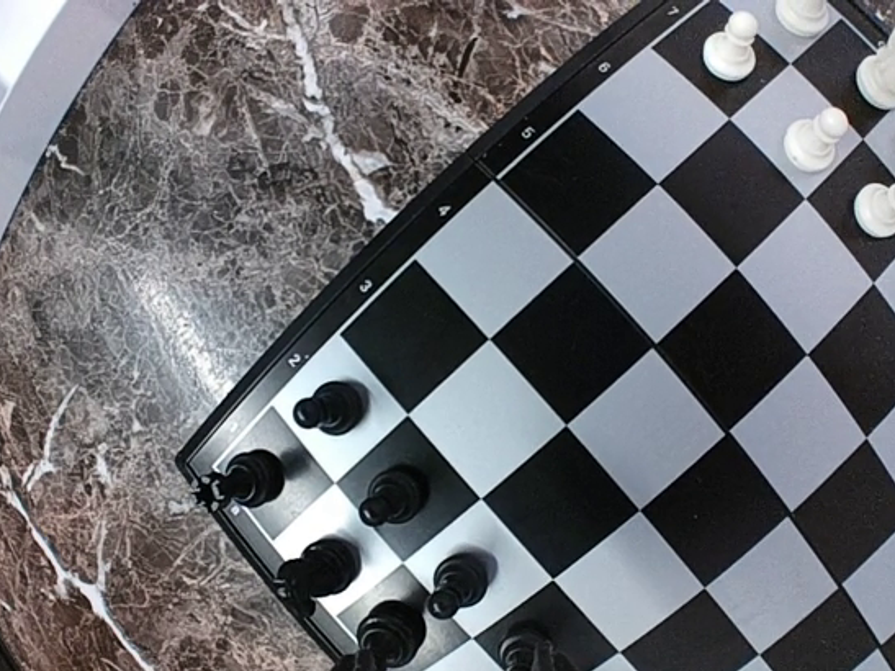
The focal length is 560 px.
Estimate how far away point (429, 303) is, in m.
0.156
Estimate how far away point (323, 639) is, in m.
0.170
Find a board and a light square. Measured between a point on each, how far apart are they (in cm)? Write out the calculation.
Board: at (668, 391), depth ≈ 14.3 cm
Light square: at (486, 418), depth ≈ 15.5 cm
Gap in the image plane ≈ 4.9 cm
Depth gap = 15.5 − 14.3 = 1.2 cm
Straight-line distance = √(gap in the image plane² + depth gap²) = √(4.9² + 1.2²) = 5.0 cm
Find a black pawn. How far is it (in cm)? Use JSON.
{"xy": [460, 576], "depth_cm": 15.0}
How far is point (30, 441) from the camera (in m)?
0.220
